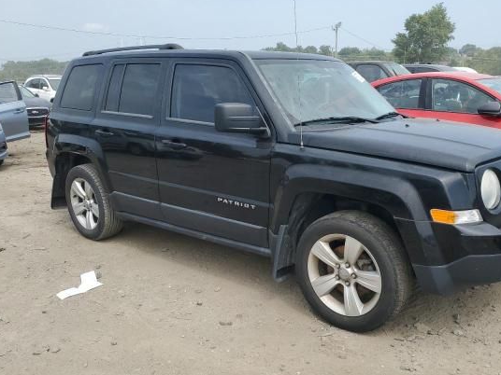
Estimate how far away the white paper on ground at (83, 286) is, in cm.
407.0
